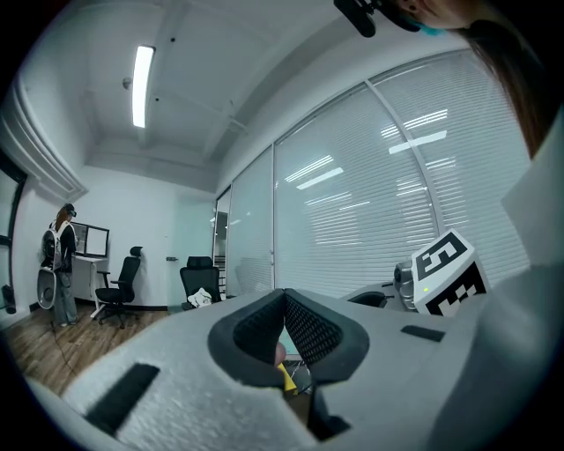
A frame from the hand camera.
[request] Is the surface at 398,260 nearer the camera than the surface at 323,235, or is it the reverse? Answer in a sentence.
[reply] The surface at 398,260 is closer to the camera.
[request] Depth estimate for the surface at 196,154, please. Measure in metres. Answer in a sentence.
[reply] It's 2.650 metres away.
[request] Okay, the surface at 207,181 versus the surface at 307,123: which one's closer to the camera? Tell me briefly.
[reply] the surface at 307,123
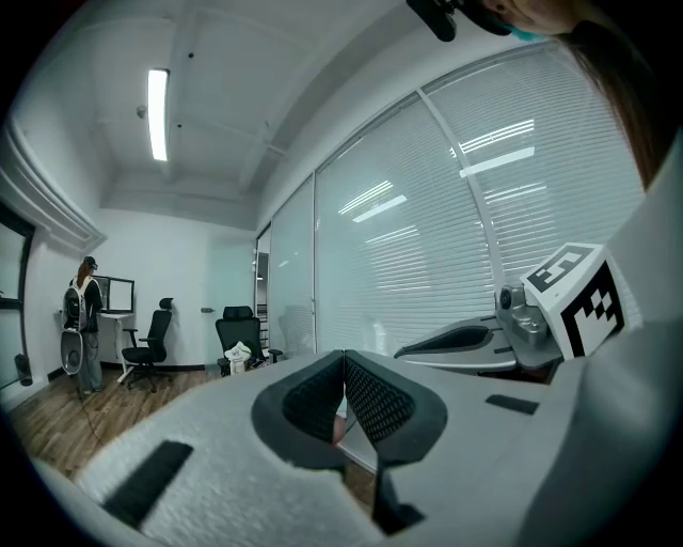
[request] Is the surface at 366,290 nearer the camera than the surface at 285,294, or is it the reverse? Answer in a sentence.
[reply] The surface at 366,290 is closer to the camera.
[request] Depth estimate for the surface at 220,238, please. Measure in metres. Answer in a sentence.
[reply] It's 2.411 metres away.
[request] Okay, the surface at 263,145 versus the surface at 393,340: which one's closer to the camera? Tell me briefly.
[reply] the surface at 393,340
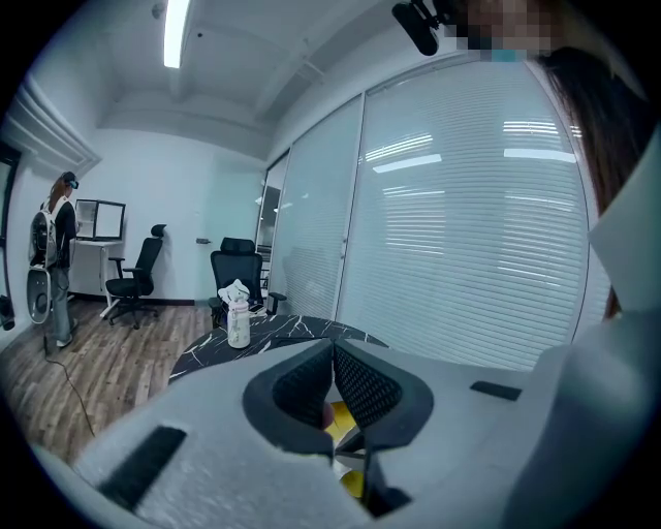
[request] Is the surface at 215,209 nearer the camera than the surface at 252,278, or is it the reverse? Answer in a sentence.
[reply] The surface at 252,278 is closer to the camera.
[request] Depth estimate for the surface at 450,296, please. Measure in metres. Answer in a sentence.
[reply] It's 0.507 metres away.
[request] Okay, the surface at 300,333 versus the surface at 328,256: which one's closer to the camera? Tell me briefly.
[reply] the surface at 300,333
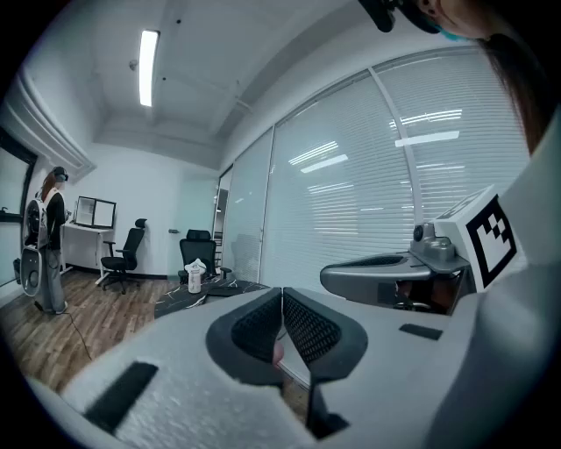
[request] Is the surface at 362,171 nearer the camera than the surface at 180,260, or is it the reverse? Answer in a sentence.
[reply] The surface at 362,171 is closer to the camera.
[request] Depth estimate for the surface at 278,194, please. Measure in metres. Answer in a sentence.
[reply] It's 1.126 metres away.
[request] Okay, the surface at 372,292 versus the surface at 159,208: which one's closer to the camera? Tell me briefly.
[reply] the surface at 372,292
